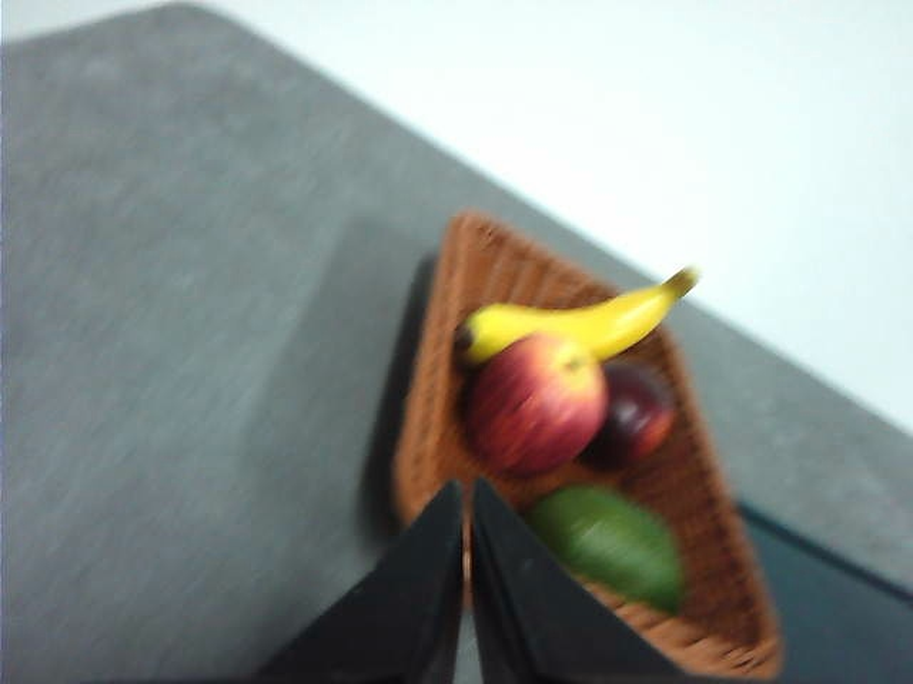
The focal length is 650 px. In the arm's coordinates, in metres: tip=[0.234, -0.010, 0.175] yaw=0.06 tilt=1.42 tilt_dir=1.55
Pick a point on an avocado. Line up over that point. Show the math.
Avocado: at (614, 542)
Where the gripper would land: below the image
Error right in the image ~ 0.121 m
Error up in the image ~ 0.111 m
Image right, in the arm's axes = (cos(yaw), sin(yaw)) = (cos(0.06), sin(0.06)) = (0.998, 0.060)
Image up, in the arm's axes = (-sin(yaw), cos(yaw)) = (-0.060, 0.998)
Move = error right * image right + error up * image up = 0.121 * (0.998, 0.060) + 0.111 * (-0.060, 0.998) = (0.114, 0.118) m
Goal = tip + move = (0.234, -0.010) + (0.114, 0.118) = (0.348, 0.108) m
Length of the move = sqrt(0.114**2 + 0.118**2) = 0.164 m
Lined up before the move (within 0.02 m)? 0.164 >= 0.02, so no
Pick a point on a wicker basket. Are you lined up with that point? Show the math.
Wicker basket: at (430, 386)
Where the gripper would land: below the image
Error right in the image ~ 0.023 m
Error up in the image ~ 0.155 m
Image right, in the arm's axes = (cos(yaw), sin(yaw)) = (cos(0.06), sin(0.06)) = (0.998, 0.060)
Image up, in the arm's axes = (-sin(yaw), cos(yaw)) = (-0.060, 0.998)
Move = error right * image right + error up * image up = 0.023 * (0.998, 0.060) + 0.155 * (-0.060, 0.998) = (0.014, 0.156) m
Goal = tip + move = (0.234, -0.010) + (0.014, 0.156) = (0.248, 0.146) m
Length of the move = sqrt(0.014**2 + 0.156**2) = 0.157 m
Lined up (within 0.02 m)? 0.157 >= 0.02, so no
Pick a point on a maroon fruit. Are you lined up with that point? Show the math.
Maroon fruit: at (638, 413)
Where the gripper would land: below the image
Error right in the image ~ 0.157 m
Error up in the image ~ 0.219 m
Image right, in the arm's axes = (cos(yaw), sin(yaw)) = (cos(0.06), sin(0.06)) = (0.998, 0.060)
Image up, in the arm's axes = (-sin(yaw), cos(yaw)) = (-0.060, 0.998)
Move = error right * image right + error up * image up = 0.157 * (0.998, 0.060) + 0.219 * (-0.060, 0.998) = (0.144, 0.228) m
Goal = tip + move = (0.234, -0.010) + (0.144, 0.228) = (0.378, 0.218) m
Length of the move = sqrt(0.144**2 + 0.228**2) = 0.270 m
Lined up (within 0.02 m)? 0.270 >= 0.02, so no
